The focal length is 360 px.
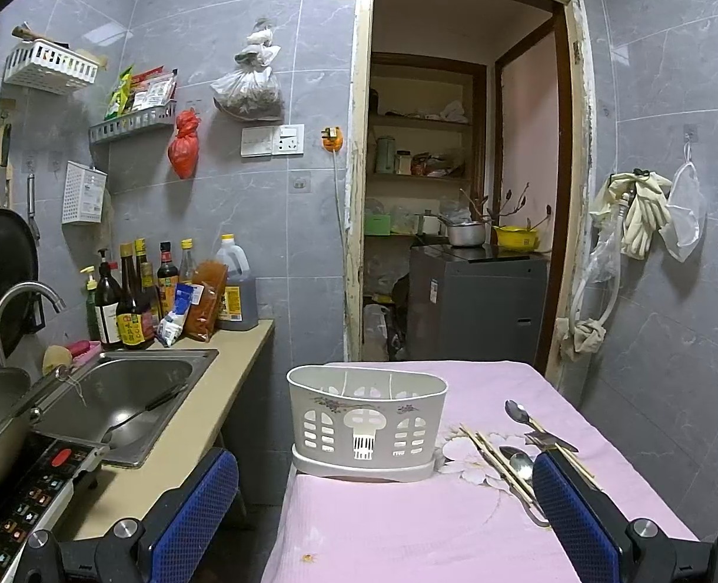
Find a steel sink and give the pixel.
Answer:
(121,398)

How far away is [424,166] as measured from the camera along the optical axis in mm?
2216

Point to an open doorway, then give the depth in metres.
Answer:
[462,175], 2.235 metres

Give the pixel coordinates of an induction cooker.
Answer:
(21, 504)

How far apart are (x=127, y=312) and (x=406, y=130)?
78.93 inches

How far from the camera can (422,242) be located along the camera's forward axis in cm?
217.2

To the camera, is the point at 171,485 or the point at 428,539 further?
the point at 171,485

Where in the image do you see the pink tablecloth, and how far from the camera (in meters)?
[421, 575], 0.264 meters

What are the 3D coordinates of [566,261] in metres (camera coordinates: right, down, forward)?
(0.681, -0.122, 1.064)

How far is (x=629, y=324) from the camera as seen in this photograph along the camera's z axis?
891 mm

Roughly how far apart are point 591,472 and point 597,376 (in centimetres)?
82.1

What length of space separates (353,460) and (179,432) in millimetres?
287

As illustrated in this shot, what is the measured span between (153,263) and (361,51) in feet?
2.794

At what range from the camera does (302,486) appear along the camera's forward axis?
0.399m

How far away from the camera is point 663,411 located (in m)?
0.692

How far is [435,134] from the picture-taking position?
7.273ft

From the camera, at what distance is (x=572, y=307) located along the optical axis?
0.929m

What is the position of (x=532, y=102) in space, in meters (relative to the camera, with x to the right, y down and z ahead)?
(0.843, -1.005, 1.513)

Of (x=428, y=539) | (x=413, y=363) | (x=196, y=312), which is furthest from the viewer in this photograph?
(x=196, y=312)

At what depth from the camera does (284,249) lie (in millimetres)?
987

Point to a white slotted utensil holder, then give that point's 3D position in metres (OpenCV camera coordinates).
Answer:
(368,419), at (0.010, 0.141, 0.385)

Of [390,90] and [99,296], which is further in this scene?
[390,90]
